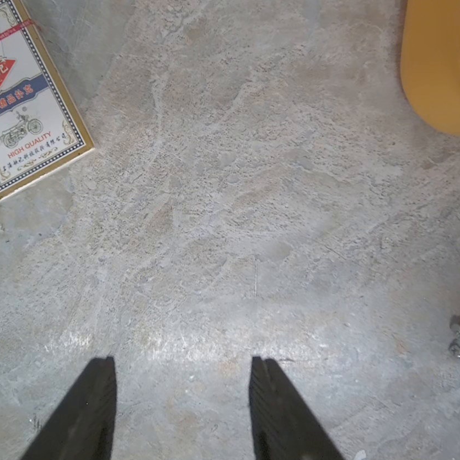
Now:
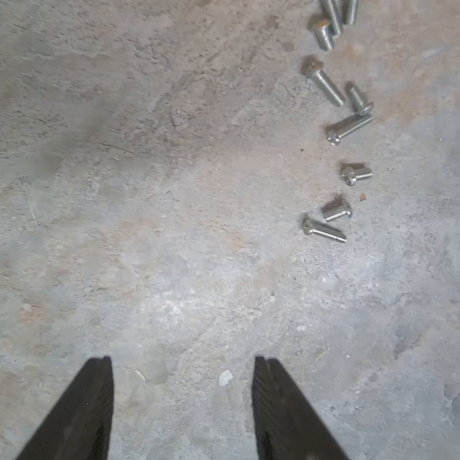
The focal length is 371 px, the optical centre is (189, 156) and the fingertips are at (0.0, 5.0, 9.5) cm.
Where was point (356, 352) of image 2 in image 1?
out of view
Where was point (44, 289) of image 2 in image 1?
[244, 349]
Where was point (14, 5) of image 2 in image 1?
[295, 126]
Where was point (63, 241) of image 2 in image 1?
[272, 313]
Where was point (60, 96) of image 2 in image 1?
[307, 201]
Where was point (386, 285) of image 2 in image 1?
out of view
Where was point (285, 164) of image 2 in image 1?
[449, 299]
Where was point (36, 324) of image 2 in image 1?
[227, 376]
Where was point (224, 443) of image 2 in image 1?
out of view
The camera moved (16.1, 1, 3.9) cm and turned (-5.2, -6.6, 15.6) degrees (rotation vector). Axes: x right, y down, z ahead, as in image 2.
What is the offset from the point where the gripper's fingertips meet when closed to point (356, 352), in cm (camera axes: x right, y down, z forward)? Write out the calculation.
Same point in image 1: out of view, so can't triangulate
Depth by eye ≈ 19.7 cm
Right of the camera ≈ 8.9 cm
Down from the camera ≈ 9.7 cm
Offset = (right, down, depth) - fingertips = (8.9, 9.7, 19.7) - (0.0, 5.0, 9.5) = (8.9, 4.7, 10.2) cm
If I closed now, would that point be between the fingertips? no
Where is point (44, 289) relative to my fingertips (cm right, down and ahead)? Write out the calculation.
Same point in image 1: (244, 349)
Lens distortion: small
With the camera's turn undone = (244, 349) rotated by (5.2, 6.6, -15.6) degrees = (331, 287)
Parallax in x = 331 - 44 = 287 px
Pixels from centre = 331 - 189 = 142 px
Depth = (focal length * move right - pixels from centre * move ahead) / parallax = (371 * 16.1 - 142 * 3.9) / 287 = (5973.1 - 553.8) / 287 = 5419.3 / 287 = 18.9 cm
Right of the camera ≈ -7.4 cm
Down from the camera ≈ 6.3 cm
Offset = (right, down, depth) - fingertips = (-7.4, 6.3, 18.9) - (0.0, 5.0, 9.5) = (-7.4, 1.3, 9.4) cm
If I closed now, would that point be between the fingertips? no
